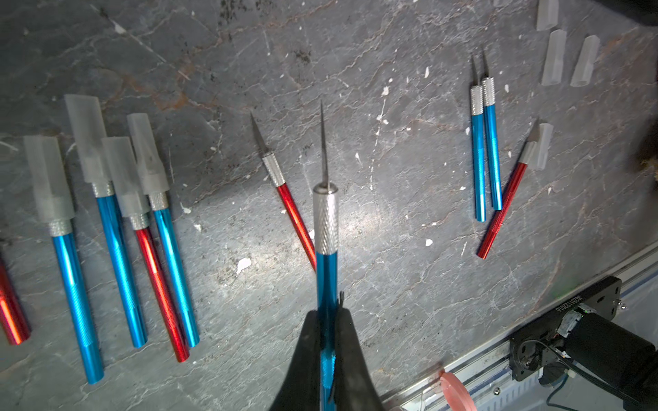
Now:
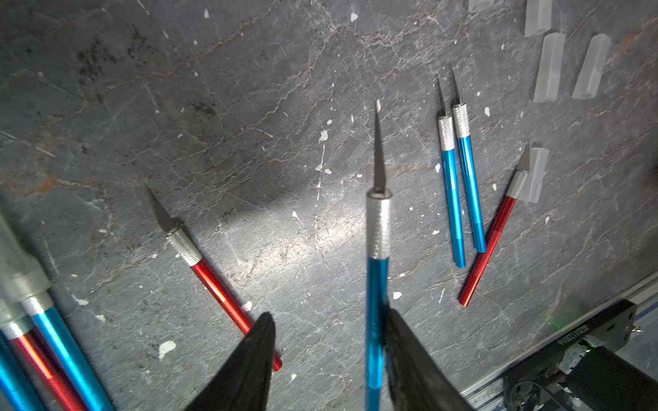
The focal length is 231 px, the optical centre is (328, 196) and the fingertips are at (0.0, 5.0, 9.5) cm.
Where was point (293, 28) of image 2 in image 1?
[372, 2]
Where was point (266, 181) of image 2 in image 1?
[339, 123]
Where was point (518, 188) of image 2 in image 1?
[528, 156]
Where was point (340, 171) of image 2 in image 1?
[394, 123]
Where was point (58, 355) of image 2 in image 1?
[166, 252]
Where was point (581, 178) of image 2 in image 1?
[576, 157]
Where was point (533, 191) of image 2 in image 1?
[540, 160]
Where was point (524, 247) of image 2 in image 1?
[530, 213]
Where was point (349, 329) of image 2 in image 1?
[388, 269]
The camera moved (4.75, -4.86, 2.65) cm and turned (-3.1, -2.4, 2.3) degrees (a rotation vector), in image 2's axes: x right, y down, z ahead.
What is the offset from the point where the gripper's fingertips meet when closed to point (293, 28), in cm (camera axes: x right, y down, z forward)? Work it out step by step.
Same point in image 1: (372, 2)
Lens distortion: small
With the camera's turn undone = (372, 2) rotated by (3.1, 2.4, -2.3) degrees = (376, -24)
Parallax in x = 376 - 293 = 83 px
Pixels from centre = 376 - 328 = 48 px
Depth = (focal length · move right - pixels from centre · move ahead) / parallax = (231 · 4.75 - 48 · 2.65) / 83 = (1097.25 - 127.2) / 83 = 970.05 / 83 = 11.7 cm
Right of the camera ≈ -1.8 cm
Down from the camera ≈ -8.0 cm
Offset = (right, down, depth) - fingertips = (-1.8, -8.0, 11.7) - (0.0, 5.0, 9.5) = (-1.8, -13.0, 2.2) cm
Is that point where the fingertips would close? no
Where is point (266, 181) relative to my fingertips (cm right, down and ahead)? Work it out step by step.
Same point in image 1: (339, 123)
Lens distortion: small
With the camera's turn undone = (339, 123) rotated by (3.1, 2.4, -2.3) degrees = (346, 108)
Parallax in x = 346 - 266 = 80 px
Pixels from centre = 346 - 328 = 18 px
Depth = (focal length · move right - pixels from centre · move ahead) / parallax = (231 · 4.75 - 18 · 2.65) / 80 = (1097.25 - 47.7) / 80 = 1049.55 / 80 = 13.1 cm
Right of the camera = (x - centre x) · depth / focal length = (266 - 328) · 13.1 / 231 = -3.5 cm
Down from the camera = (y - centre y) · depth / focal length = (181 - 196) · 13.1 / 231 = -0.9 cm
Offset = (right, down, depth) - fingertips = (-3.5, -0.9, 13.1) - (0.0, 5.0, 9.5) = (-3.5, -5.9, 3.6) cm
Is that point where the fingertips would close? no
